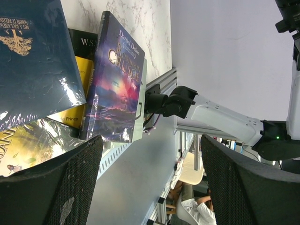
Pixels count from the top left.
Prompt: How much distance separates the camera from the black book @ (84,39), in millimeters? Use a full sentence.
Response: The estimated depth of the black book @ (84,39) from the camera is 312 millimeters.

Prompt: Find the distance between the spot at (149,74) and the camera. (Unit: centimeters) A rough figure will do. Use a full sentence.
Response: The estimated depth of the spot at (149,74) from the camera is 59 centimeters.

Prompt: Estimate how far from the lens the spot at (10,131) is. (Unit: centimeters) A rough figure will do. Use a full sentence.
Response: Along the camera's viewing axis, the spot at (10,131) is 21 centimeters out.

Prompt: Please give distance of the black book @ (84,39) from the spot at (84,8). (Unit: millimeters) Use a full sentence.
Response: The distance of the black book @ (84,39) from the spot at (84,8) is about 64 millimeters.

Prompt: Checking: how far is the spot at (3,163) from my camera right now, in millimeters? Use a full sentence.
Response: The estimated depth of the spot at (3,163) from the camera is 210 millimeters.

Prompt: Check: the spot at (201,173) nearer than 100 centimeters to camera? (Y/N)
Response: N.

